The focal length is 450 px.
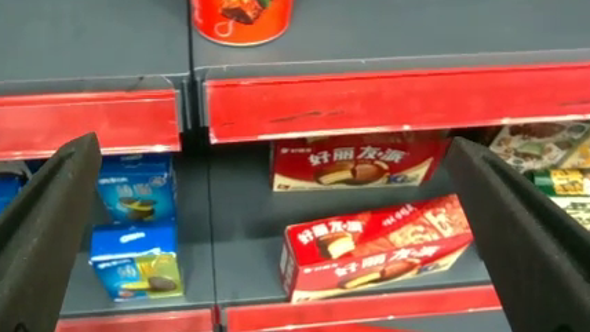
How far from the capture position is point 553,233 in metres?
0.098

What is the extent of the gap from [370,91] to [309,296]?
395 mm

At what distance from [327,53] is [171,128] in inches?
4.32

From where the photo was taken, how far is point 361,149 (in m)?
0.675

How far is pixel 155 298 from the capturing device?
60.3 centimetres

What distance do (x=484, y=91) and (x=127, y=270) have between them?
0.431 m

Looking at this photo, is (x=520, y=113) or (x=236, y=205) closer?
(x=520, y=113)

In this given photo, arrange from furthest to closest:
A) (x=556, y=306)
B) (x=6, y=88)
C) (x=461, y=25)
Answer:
1. (x=461, y=25)
2. (x=6, y=88)
3. (x=556, y=306)

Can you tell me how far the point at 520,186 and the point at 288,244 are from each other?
1.515 ft

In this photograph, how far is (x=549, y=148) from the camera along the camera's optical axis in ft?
2.233

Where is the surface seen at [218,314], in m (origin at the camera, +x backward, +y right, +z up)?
(-0.628, -0.109, -0.211)

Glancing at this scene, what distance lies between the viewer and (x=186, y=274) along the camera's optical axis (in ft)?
2.098

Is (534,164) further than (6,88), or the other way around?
(534,164)

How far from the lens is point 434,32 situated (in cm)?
31.3

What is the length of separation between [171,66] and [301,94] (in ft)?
0.272

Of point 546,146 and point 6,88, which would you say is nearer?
point 6,88

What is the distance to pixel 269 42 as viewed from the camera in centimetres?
29.2

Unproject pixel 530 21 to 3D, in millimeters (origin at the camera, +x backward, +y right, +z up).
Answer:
(-329, 161, 100)

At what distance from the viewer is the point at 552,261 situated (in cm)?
9.0

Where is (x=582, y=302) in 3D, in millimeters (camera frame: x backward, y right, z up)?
(-82, 48, -23)

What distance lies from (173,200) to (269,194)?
180mm

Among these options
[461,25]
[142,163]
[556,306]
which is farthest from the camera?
[142,163]

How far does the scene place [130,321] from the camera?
1.992 ft
